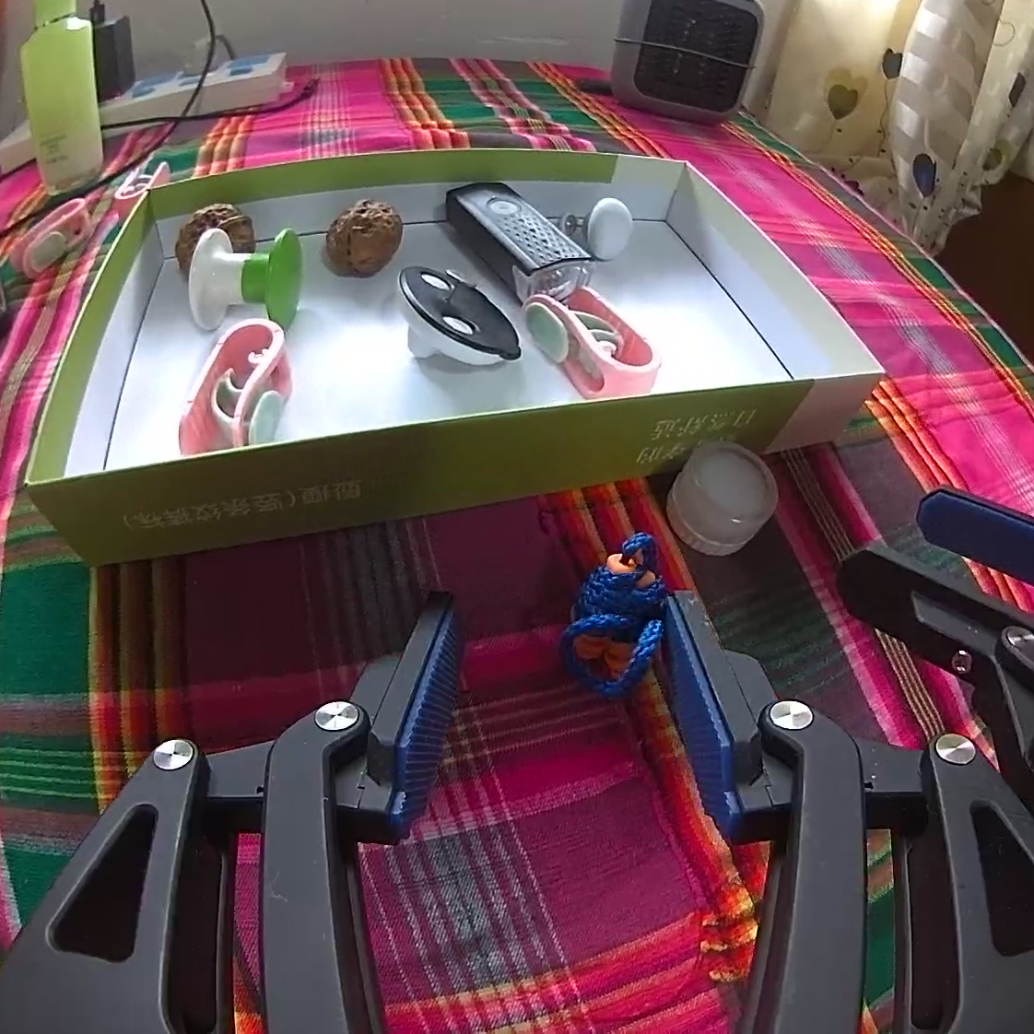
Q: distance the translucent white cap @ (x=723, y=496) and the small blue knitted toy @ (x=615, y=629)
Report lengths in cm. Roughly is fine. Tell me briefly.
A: About 5 cm apart.
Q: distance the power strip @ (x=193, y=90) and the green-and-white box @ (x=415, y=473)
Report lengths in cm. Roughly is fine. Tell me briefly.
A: About 38 cm apart.
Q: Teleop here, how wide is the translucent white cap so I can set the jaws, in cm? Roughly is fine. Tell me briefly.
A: Around 3 cm, I'd say.
